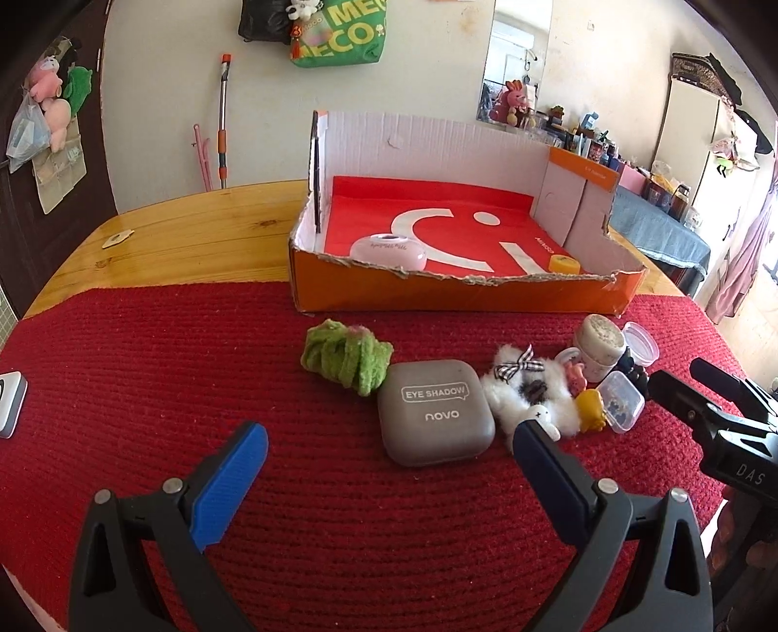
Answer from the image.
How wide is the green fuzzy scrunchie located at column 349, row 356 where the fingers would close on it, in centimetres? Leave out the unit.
2.6
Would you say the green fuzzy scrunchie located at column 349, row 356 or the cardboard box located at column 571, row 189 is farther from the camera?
cardboard box
